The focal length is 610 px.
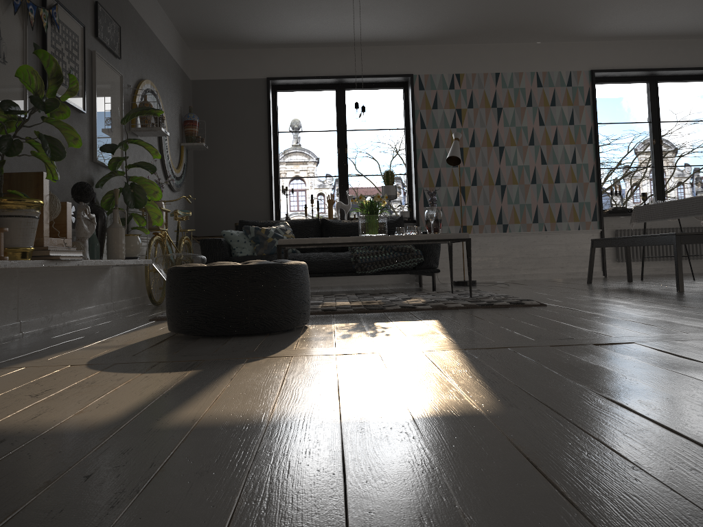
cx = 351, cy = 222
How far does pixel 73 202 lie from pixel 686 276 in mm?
6423

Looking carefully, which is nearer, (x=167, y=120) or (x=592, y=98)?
(x=167, y=120)

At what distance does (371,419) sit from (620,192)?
729cm

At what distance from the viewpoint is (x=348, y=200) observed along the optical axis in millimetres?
7600

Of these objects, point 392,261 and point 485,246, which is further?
point 485,246

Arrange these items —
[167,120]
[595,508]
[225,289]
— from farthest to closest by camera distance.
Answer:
[167,120]
[225,289]
[595,508]

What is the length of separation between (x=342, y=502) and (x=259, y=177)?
6786mm

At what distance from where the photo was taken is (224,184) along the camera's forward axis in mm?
7473

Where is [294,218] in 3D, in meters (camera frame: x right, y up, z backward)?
(-3.62, 0.22, -38.39)

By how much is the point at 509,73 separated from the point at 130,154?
4824 mm

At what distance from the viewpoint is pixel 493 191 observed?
7.59 meters

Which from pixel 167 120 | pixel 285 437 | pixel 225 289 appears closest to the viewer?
pixel 285 437

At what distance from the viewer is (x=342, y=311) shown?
12.6 ft

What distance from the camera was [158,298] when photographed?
5.78 meters

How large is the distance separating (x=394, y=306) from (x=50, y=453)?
2930mm

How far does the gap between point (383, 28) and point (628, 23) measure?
291 cm

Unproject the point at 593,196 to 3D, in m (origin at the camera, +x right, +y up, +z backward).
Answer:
(3.04, 0.32, -7.63)

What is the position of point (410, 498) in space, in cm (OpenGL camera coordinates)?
(9, -40, -88)

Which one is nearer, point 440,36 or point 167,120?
point 167,120

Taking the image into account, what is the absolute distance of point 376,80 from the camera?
7.71m

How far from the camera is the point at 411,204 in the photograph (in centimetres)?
774

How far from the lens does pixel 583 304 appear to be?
3911 mm

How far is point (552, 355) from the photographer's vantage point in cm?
202
